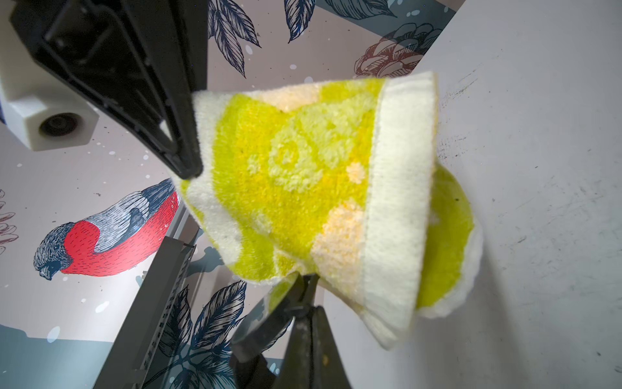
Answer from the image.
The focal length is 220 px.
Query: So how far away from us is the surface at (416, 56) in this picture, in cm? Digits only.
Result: 51.1
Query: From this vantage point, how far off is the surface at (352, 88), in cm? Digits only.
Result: 8.5
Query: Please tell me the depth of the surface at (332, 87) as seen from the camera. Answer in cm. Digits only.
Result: 8.9
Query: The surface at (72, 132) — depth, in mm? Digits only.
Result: 145
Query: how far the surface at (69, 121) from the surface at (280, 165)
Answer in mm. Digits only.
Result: 156
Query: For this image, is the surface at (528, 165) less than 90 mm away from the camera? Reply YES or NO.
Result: NO
